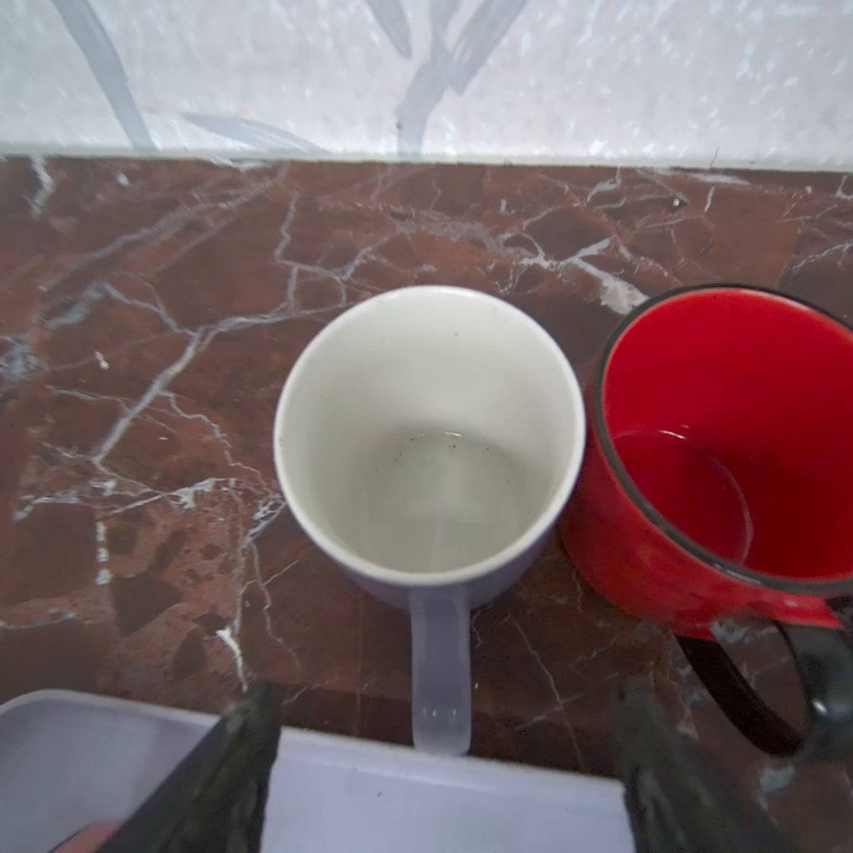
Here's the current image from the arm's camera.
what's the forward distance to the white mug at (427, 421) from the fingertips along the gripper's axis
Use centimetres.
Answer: 11.8 cm
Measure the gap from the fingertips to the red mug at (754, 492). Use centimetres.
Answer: 16.0 cm
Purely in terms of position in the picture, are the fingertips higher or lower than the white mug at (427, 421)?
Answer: lower
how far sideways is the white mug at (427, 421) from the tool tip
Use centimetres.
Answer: 0.3 cm left
